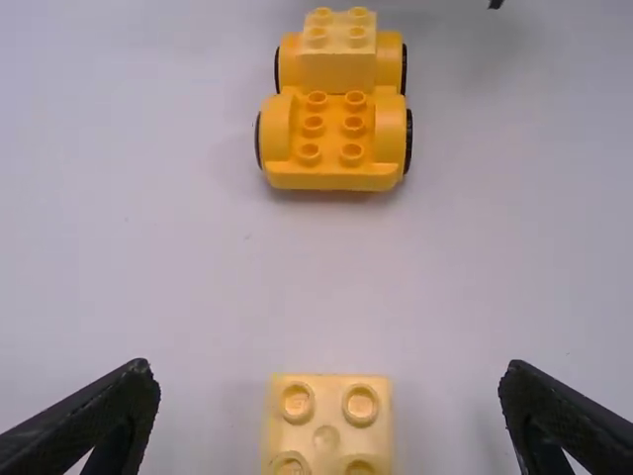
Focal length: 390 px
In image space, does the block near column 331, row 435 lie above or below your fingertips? below
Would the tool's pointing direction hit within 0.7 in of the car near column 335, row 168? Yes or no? no
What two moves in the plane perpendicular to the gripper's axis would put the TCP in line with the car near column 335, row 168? right by 4 mm, up by 33 mm
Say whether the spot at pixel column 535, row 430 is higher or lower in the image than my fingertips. lower
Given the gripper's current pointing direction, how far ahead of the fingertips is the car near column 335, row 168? approximately 72 mm
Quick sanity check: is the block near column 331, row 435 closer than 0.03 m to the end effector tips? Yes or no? yes
